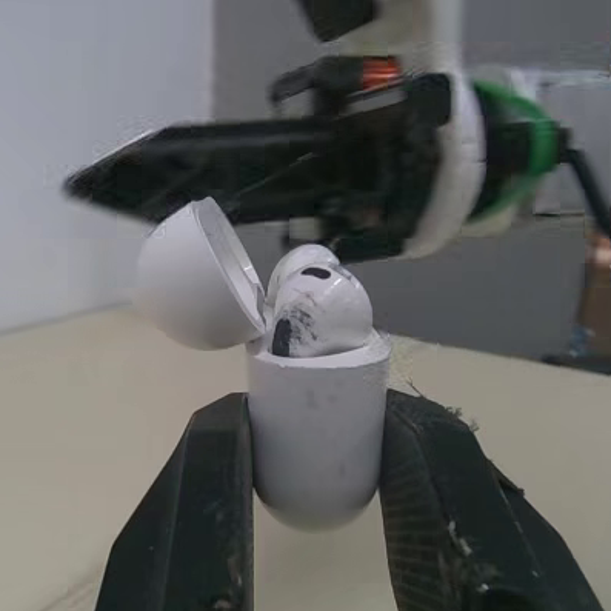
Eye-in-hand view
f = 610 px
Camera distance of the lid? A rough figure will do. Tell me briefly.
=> In camera coordinates, the lid has a depth of 83mm.
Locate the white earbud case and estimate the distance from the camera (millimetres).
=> x=313, y=439, 82mm
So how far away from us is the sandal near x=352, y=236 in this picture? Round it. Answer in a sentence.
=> This image doesn't seem to have a sandal in it.
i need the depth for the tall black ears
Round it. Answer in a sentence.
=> The camera can't see the tall black ears from here.
